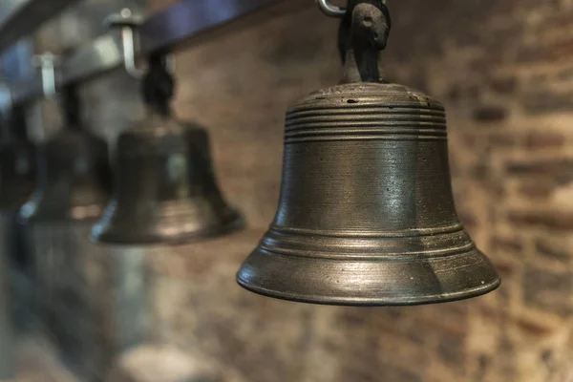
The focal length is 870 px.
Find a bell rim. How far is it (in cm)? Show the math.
Pixel: (373, 300)
Endpoints: (238, 283), (496, 288)
Size in pixels = sqrt((496 - 238)**2 + (288 - 283)**2) = 258 px
Physical size ~ 15.7 cm
Depth = focal length * physical size / size in pixels = 870 * 15.7 / 258 = 52.9 cm
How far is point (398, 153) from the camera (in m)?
0.558
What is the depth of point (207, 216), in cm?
74.6
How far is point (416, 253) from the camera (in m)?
0.548
